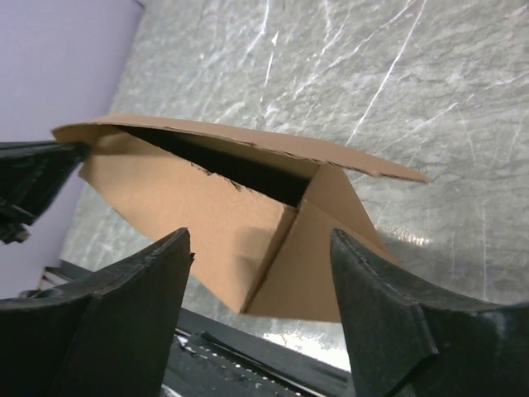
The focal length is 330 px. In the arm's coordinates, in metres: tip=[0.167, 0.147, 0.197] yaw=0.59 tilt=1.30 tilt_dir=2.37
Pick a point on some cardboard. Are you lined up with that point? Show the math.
Cardboard: at (259, 198)
Going straight down, the gripper lands at: (277, 242)
Gap right in the image ~ -0.008 m
Gap up in the image ~ 0.024 m
Image right, in the arm's axes = (cos(yaw), sin(yaw)) = (cos(0.59), sin(0.59)) = (0.831, 0.556)
Image up, in the arm's axes = (-sin(yaw), cos(yaw)) = (-0.556, 0.831)
Move = gap right * image right + gap up * image up = -0.008 * (0.831, 0.556) + 0.024 * (-0.556, 0.831) = (-0.020, 0.015) m
Target = tip + move = (0.167, 0.147) + (-0.020, 0.015) = (0.147, 0.162) m
Distance to move = sqrt((-0.020)**2 + 0.015**2) = 0.025 m
Lined up (within 0.02 m)? 0.025 >= 0.02, so no
